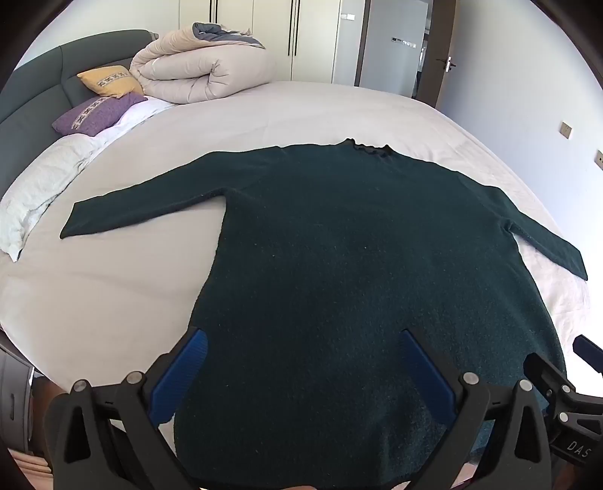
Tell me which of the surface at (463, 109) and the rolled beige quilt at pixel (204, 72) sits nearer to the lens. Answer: The rolled beige quilt at pixel (204, 72), I think.
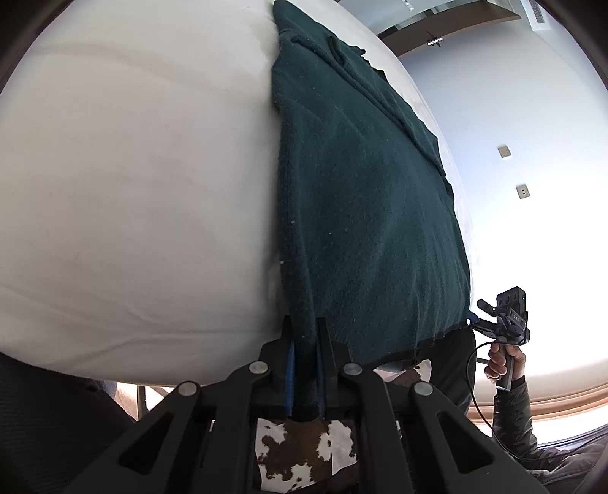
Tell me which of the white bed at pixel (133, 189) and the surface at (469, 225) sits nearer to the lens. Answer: The white bed at pixel (133, 189), I think.
